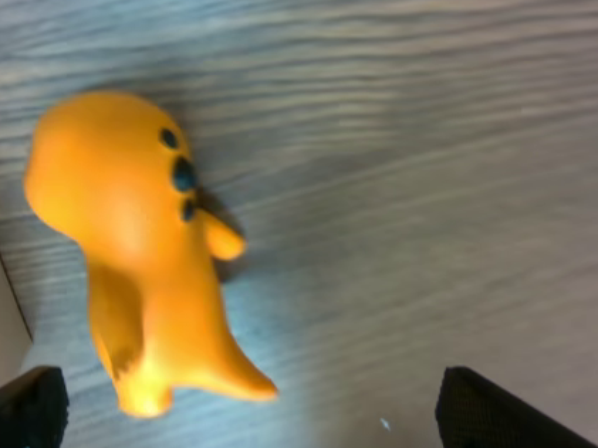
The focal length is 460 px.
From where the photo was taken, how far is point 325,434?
300mm

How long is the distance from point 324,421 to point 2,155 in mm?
240

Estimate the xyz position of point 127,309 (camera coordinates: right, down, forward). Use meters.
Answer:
(-0.064, 0.032, 0.164)

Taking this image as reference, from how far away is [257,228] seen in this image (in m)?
0.241

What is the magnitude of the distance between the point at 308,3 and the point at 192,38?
5.5 cm

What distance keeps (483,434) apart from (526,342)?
0.261m

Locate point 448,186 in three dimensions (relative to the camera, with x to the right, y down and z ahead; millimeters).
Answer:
(79, -20, 259)

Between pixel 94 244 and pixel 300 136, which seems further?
pixel 300 136

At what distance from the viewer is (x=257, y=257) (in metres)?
0.246

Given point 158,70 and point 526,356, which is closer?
point 158,70

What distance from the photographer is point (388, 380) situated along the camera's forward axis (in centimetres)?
29.7

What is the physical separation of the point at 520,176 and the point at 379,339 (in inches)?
4.78

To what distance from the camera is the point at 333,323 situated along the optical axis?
0.272 meters

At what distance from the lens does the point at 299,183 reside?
238 mm

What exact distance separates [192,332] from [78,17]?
14.2cm

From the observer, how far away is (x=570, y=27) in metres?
0.245

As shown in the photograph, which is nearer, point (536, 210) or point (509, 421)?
point (509, 421)

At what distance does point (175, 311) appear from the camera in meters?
0.174

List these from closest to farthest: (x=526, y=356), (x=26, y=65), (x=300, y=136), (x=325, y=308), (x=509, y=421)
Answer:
(x=509, y=421), (x=26, y=65), (x=300, y=136), (x=325, y=308), (x=526, y=356)

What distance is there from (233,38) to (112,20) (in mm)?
53

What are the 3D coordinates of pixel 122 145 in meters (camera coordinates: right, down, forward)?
(-0.062, -0.028, 0.157)

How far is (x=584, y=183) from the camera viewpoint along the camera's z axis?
0.280 m

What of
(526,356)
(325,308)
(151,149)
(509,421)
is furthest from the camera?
(526,356)
